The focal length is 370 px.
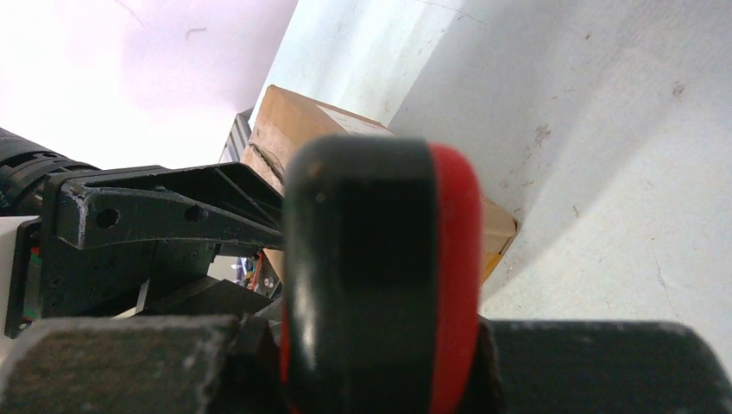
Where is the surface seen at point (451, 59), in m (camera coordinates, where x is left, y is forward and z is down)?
(-0.069, 0.315, -0.126)

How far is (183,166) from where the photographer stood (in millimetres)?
759

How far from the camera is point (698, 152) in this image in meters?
0.178

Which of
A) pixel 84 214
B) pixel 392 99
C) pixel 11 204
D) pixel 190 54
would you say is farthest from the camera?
pixel 190 54

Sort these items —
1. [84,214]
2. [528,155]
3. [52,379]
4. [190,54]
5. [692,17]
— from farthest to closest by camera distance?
[190,54], [528,155], [692,17], [84,214], [52,379]

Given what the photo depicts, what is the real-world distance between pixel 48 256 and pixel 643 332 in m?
0.172

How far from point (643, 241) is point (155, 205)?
0.755 feet

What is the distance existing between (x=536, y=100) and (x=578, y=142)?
44 mm

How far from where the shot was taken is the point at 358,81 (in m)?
0.421

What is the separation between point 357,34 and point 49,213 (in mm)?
384

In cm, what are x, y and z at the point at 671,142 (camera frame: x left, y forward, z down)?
(-15.4, 18.7, -3.3)

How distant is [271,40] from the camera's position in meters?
0.675

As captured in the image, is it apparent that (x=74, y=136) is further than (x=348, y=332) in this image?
Yes

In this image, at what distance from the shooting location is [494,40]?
282 mm

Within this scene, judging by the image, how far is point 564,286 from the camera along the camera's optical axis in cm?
21.8

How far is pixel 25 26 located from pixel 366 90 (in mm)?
517

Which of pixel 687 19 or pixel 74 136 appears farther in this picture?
pixel 74 136

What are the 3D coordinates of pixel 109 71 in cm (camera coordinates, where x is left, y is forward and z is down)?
(42.5, 60.0, -22.3)

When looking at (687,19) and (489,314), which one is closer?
(687,19)

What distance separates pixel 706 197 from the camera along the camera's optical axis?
0.570 feet

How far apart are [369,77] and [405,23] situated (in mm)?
65

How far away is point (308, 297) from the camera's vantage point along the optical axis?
0.048m

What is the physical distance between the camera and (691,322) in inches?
6.75
